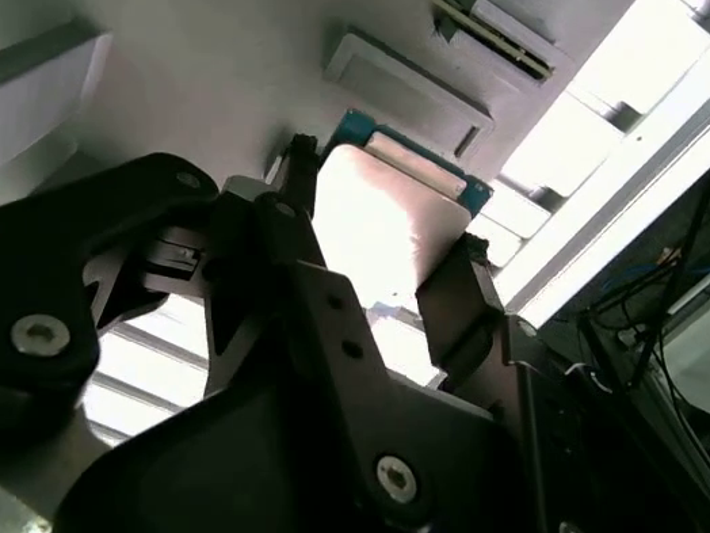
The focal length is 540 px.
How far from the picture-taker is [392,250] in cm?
14.7

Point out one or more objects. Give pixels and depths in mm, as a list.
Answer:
- cpu (389, 220): 142 mm

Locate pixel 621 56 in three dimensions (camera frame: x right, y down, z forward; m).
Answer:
(0.091, -0.072, 0.184)

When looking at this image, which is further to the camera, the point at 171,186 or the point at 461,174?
the point at 461,174

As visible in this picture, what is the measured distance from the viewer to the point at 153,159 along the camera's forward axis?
0.342 ft

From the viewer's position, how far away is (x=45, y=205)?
0.081m

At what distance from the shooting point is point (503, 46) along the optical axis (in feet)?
0.501

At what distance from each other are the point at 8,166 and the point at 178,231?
14.8cm

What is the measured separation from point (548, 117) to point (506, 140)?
0.019 m

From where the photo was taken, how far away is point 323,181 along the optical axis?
135mm

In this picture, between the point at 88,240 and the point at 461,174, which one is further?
the point at 461,174

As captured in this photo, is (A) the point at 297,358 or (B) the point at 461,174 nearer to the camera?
(A) the point at 297,358

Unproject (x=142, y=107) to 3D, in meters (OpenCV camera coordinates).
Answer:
(-0.076, -0.057, 0.188)

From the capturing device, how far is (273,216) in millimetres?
104

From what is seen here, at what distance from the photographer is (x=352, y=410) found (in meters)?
0.069

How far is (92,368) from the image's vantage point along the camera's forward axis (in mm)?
64
